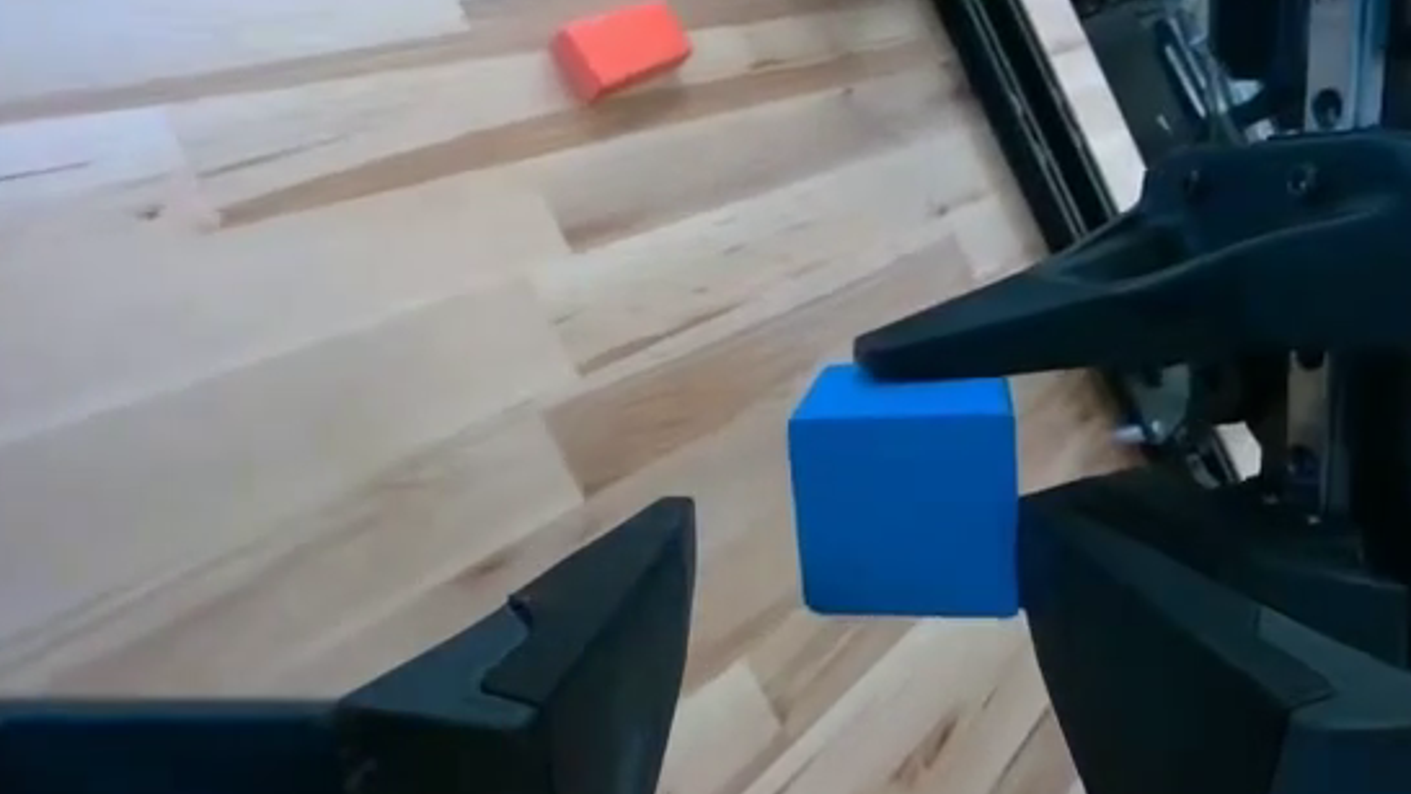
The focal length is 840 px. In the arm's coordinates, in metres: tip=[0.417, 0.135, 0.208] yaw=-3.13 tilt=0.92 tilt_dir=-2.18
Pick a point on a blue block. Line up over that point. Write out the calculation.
Blue block: pixel (903, 448)
Where the gripper would land: (836, 550)
Offset right in the picture ≈ 0.004 m
Offset up in the picture ≈ 0.013 m
Picture right, in the arm's axes = (cos(yaw), sin(yaw)) = (cos(-3.13), sin(-3.13)) = (-1.000, -0.012)
Picture up, in the arm's axes = (-sin(yaw), cos(yaw)) = (0.012, -1.000)
Move = offset right × picture right + offset up × picture up = 0.004 × (-1.000, -0.012) + 0.013 × (0.012, -1.000) = (-0.004, -0.013) m
Target = tip + move = (0.417, 0.135) + (-0.004, -0.013) = (0.413, 0.122) m
Length of the move = √((-0.004)² + (-0.013)²) = 0.014 m
Lined up to begin with (within 0.02 m)? 0.014 < 0.02, so yes
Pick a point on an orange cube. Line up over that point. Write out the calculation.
Orange cube: pixel (616, 47)
Where the gripper would land: (836, 550)
Offset right in the picture ≈ 0.038 m (measured in the arm's xy plane; from this camera angle, the point appears left of the landing spot)
Offset up in the picture ≈ 0.250 m
Picture right, in the arm's axes = (cos(yaw), sin(yaw)) = (cos(-3.13), sin(-3.13)) = (-1.000, -0.012)
Picture up, in the arm's axes = (-sin(yaw), cos(yaw)) = (0.012, -1.000)
Move = offset right × picture right + offset up × picture up = 0.038 × (-1.000, -0.012) + 0.250 × (0.012, -1.000) = (-0.035, -0.250) m
Target = tip + move = (0.417, 0.135) + (-0.035, -0.250) = (0.382, -0.115) m
Length of the move = √((-0.035)² + (-0.250)²) = 0.252 m
Lined up to begin with (within 0.02 m)? 0.252 ≥ 0.02, so no
